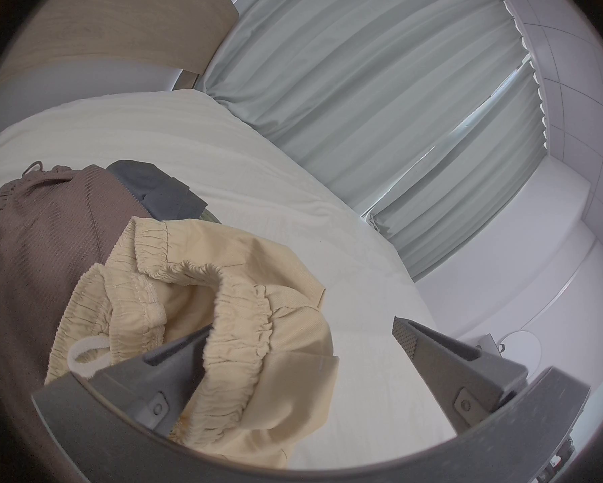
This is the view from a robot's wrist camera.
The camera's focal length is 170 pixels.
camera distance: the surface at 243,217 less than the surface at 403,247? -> yes
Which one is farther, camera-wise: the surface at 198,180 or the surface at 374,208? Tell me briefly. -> The surface at 374,208.
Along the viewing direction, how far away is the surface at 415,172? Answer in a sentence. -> It's 42.5 inches away.
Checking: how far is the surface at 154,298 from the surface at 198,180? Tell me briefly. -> About 10.8 inches, straight-line.
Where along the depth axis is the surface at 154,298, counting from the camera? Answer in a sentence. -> I'd estimate 3.9 inches.
